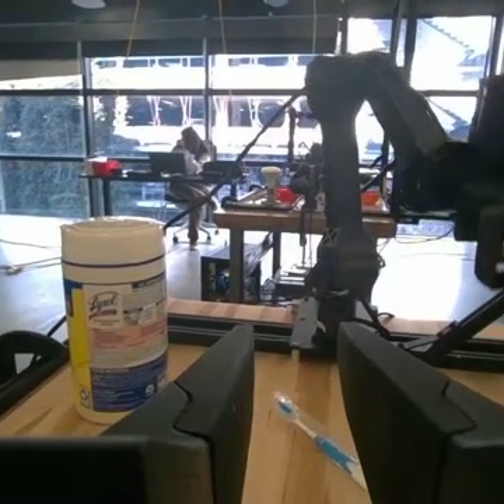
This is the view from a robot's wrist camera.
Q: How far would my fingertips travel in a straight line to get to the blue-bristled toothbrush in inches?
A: about 14.8 in
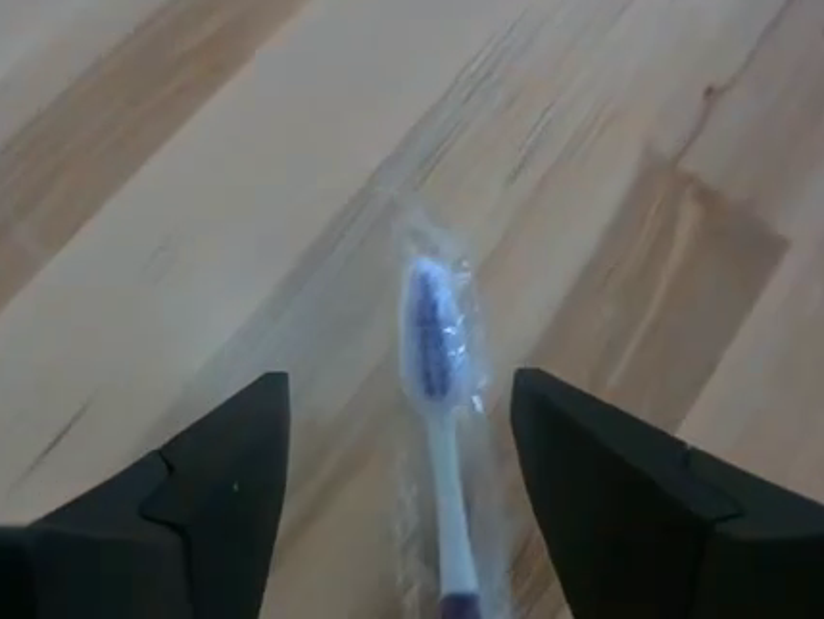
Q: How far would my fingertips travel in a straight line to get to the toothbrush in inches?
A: about 1.0 in
